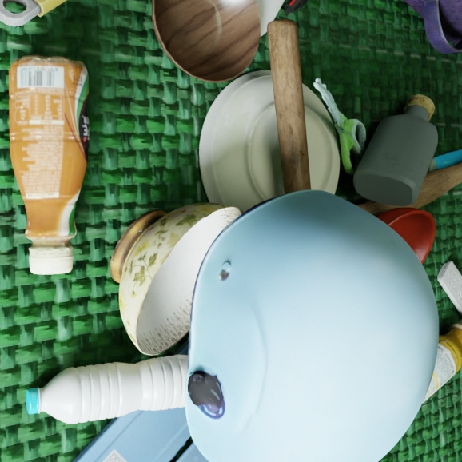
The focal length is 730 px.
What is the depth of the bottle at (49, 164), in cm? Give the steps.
Opposite edges: (47, 56), (53, 275)
Real size across the line of sight ≈ 17.1 cm
Size in the image = √((53 - 47)² + (275 - 56)²) = 219 px
Distance = focal length × real size / size in the image = 730 × 17.1 / 219 = 57.0 cm
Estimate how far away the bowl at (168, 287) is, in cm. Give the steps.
Opposite edges: (214, 203), (146, 355)
Real size across the line of sight ≈ 14.1 cm
Size in the image = √((214 - 146)² + (355 - 203)²) = 167 px
Distance = focal length × real size / size in the image = 730 × 14.1 / 167 = 61.6 cm
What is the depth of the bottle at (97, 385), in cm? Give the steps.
Opposite edges: (26, 403), (187, 379)
Real size across the line of sight ≈ 13.4 cm
Size in the image = √((187 - 26)² + (403 - 379)²) = 163 px
Distance = focal length × real size / size in the image = 730 × 13.4 / 163 = 60.0 cm
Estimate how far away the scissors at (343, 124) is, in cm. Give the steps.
Opposite edges: (317, 78), (352, 174)
Real size across the line of sight ≈ 10.7 cm
Size in the image = √((352 - 317)² + (174 - 78)²) = 102 px
Distance = focal length × real size / size in the image = 730 × 10.7 / 102 = 76.6 cm
